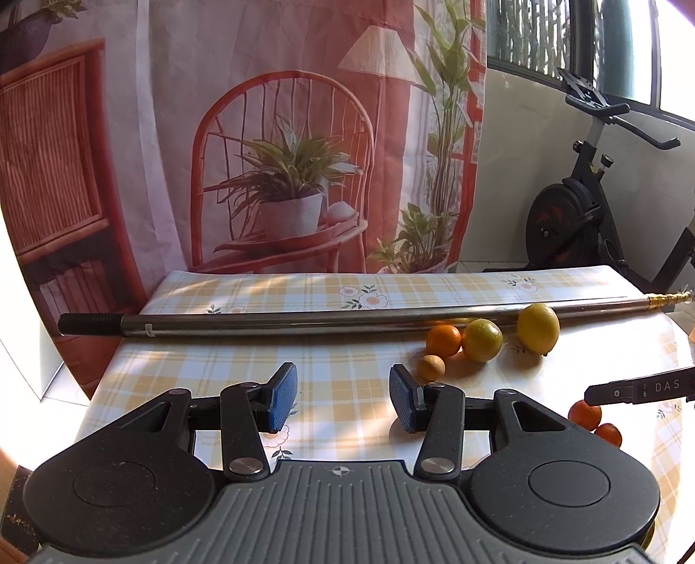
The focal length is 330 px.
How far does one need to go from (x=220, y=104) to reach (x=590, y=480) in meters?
0.576

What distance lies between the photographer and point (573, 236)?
1.049 meters

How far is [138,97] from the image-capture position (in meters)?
0.343

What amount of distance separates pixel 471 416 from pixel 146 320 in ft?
1.216

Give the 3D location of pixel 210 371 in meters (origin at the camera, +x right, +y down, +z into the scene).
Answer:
(-0.137, 0.080, 0.315)

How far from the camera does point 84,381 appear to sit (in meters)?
0.459

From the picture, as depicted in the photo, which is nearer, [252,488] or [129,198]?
[252,488]

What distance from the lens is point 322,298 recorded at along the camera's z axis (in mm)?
437

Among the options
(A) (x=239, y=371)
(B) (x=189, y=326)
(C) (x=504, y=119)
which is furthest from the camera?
(C) (x=504, y=119)

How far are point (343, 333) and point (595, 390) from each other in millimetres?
270

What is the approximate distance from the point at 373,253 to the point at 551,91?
128.3 cm

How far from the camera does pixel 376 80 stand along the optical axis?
585 mm

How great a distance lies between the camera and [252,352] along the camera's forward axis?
13.47 inches

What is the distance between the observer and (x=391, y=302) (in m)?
0.434

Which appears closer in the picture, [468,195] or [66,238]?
[66,238]

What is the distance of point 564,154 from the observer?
1.229m

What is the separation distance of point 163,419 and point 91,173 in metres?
0.467

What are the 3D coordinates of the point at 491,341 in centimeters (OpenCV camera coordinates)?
(15.6, 4.9, 31.3)

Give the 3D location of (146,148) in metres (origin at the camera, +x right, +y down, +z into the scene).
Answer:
(-0.298, -0.223, 0.395)

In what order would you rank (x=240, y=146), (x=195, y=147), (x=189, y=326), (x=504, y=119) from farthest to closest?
(x=504, y=119)
(x=240, y=146)
(x=195, y=147)
(x=189, y=326)

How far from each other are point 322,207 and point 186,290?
1.117ft

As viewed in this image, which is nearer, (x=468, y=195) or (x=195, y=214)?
(x=195, y=214)

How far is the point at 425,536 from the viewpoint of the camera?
0.041 metres
